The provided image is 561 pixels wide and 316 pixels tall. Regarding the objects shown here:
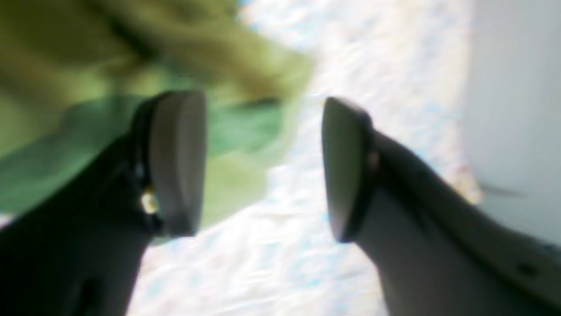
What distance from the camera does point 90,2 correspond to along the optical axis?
143 mm

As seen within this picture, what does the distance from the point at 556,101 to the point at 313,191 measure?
425mm

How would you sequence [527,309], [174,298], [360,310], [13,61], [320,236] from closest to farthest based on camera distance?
1. [527,309]
2. [13,61]
3. [174,298]
4. [320,236]
5. [360,310]

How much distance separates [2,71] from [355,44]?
27.4 centimetres

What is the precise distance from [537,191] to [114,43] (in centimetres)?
69.2

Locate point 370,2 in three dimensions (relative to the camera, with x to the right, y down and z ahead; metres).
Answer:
(0.084, -0.147, 0.320)

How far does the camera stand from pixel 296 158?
0.30 metres

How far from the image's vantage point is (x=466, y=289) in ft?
0.20

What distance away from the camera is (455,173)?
665 mm

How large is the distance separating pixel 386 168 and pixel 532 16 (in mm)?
534

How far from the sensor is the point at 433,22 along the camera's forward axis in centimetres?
42.6

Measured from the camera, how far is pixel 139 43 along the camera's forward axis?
16.2 centimetres

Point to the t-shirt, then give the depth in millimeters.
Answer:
(16, 8), 127 millimeters

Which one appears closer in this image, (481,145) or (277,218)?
(277,218)

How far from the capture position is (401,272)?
7.8cm

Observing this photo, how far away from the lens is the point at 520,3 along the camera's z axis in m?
0.47

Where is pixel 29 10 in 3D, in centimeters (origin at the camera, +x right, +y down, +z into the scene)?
(-10.4, -6.1, 13.0)

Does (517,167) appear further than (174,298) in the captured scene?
Yes
